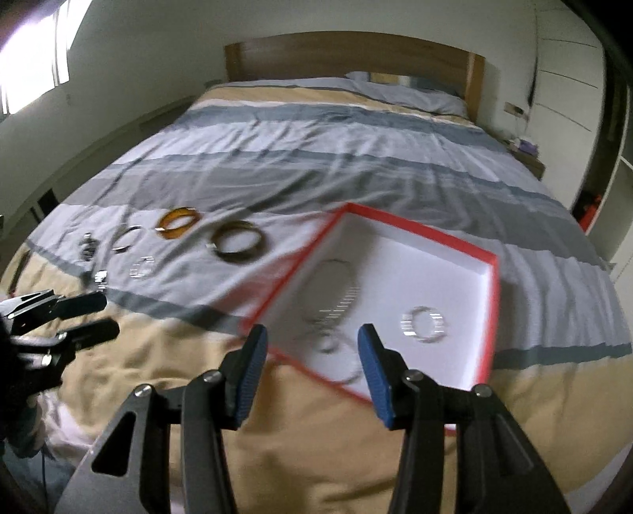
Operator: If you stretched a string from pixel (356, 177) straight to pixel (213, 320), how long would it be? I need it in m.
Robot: 0.343m.
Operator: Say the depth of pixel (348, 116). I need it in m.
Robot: 0.804m.
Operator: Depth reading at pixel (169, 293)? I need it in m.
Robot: 0.255m.
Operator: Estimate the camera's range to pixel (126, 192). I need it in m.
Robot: 0.458m.
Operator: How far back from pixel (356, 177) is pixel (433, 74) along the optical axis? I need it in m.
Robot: 0.644m.
